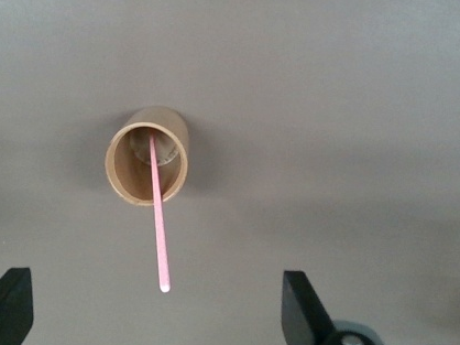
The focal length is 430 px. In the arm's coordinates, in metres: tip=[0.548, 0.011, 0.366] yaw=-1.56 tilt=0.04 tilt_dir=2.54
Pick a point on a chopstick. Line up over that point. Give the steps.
Chopstick: pixel (157, 215)
Going straight down, the gripper lands at: (181, 148)
Gap right in the picture ≈ -0.023 m
Gap up in the picture ≈ -0.057 m
Picture right, in the arm's axes = (cos(yaw), sin(yaw)) = (cos(-1.56), sin(-1.56)) = (0.011, -1.000)
Picture up, in the arm's axes = (-sin(yaw), cos(yaw)) = (1.000, 0.011)
Move = gap right × picture right + gap up × picture up = -0.023 × (0.011, -1.000) + (-0.057) × (1.000, 0.011) = (-0.057, 0.022) m
Goal = tip + move = (0.548, 0.011) + (-0.057, 0.022) = (0.491, 0.033) m
Length of the move = √((-0.057)² + 0.022²) = 0.061 m
Lined up before moving (within 0.02 m)? 0.061 ≥ 0.02, so no
